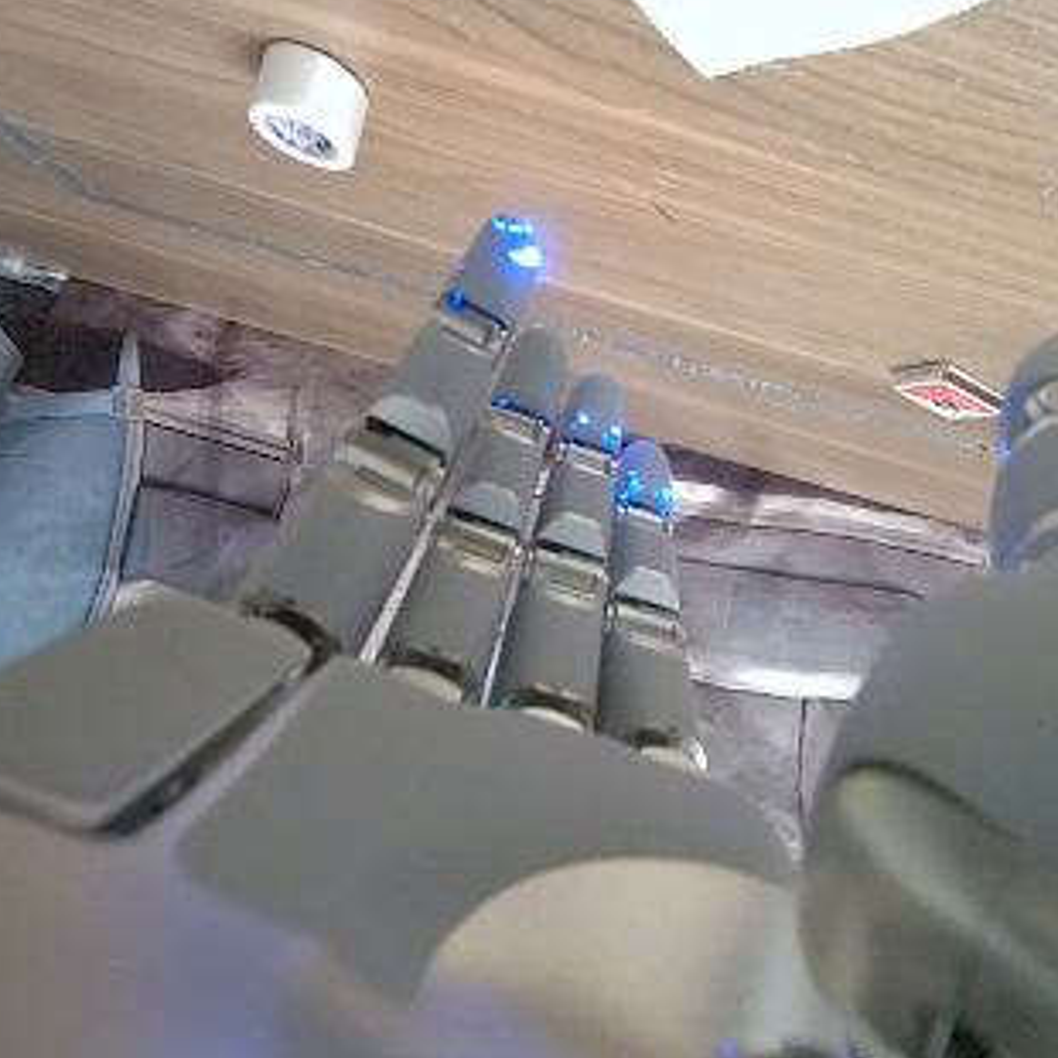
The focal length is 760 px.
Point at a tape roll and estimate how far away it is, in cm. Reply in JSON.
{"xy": [308, 97], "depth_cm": 29.1}
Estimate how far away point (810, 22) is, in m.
0.194
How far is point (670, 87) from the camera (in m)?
0.262
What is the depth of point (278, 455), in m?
0.746
